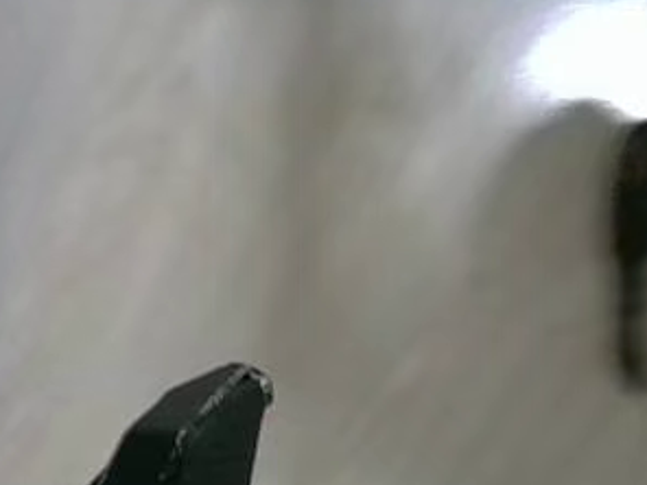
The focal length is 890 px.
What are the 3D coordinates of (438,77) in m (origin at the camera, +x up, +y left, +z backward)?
(0.106, -0.075, -0.579)

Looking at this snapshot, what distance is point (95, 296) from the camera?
668mm

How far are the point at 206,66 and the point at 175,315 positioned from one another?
172 mm

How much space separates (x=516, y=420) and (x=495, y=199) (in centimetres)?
16.4

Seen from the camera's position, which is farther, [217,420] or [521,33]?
[521,33]

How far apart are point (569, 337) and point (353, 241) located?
0.169 metres

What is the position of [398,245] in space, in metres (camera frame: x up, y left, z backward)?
(-0.002, -0.054, -0.630)

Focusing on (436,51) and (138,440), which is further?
(436,51)

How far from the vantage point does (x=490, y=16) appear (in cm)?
55.5

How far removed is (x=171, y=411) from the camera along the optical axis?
0.093 meters

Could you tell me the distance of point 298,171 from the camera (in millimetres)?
630

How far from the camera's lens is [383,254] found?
0.637 meters

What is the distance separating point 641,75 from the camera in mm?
544

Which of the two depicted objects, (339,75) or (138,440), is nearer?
(138,440)

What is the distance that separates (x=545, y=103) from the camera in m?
0.572

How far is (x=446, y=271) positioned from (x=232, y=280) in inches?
5.87

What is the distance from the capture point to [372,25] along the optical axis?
577mm

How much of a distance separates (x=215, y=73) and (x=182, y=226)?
0.349ft

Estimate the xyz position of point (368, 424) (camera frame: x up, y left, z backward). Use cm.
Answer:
(-13.4, -3.3, -65.3)

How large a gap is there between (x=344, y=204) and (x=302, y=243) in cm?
4.1

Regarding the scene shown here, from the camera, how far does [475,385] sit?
2.079ft
